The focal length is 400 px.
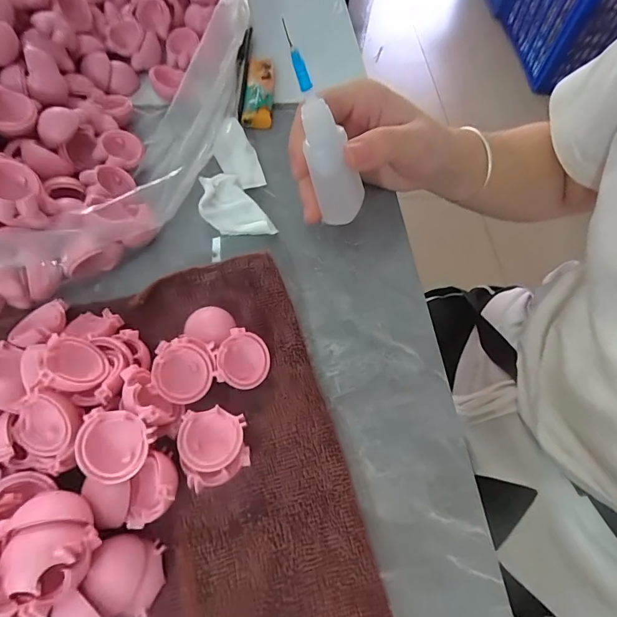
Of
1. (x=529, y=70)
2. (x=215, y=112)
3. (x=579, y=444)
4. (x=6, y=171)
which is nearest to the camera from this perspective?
(x=6, y=171)

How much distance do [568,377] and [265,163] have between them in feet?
0.894

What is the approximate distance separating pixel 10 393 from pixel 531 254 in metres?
0.814

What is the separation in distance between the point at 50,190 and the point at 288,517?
0.760 feet

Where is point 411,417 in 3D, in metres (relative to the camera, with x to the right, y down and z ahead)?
(0.058, 0.061, 0.222)

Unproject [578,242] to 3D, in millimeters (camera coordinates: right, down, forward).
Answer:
(494, -122, 727)

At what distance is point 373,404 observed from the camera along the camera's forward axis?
8.84 inches

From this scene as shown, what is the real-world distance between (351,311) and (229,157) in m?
0.146

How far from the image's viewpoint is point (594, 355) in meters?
0.258

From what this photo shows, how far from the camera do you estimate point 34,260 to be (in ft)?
0.697

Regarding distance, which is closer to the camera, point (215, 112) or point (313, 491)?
point (313, 491)

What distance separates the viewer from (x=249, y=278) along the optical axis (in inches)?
9.40

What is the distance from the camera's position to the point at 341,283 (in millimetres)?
260

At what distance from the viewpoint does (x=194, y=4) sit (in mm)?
344

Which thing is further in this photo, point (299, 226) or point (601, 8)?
point (601, 8)

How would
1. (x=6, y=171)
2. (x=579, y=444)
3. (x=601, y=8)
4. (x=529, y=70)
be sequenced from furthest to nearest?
(x=529, y=70), (x=601, y=8), (x=579, y=444), (x=6, y=171)

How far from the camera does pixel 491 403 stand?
340 millimetres

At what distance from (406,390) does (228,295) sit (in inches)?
4.69

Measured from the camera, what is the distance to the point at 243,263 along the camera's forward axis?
9.41 inches

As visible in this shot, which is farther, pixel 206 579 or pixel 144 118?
pixel 144 118

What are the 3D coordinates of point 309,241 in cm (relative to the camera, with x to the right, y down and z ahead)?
(0.1, -4.6, 27.5)

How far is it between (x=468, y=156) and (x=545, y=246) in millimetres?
551

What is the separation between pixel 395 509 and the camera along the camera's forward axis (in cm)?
20.1
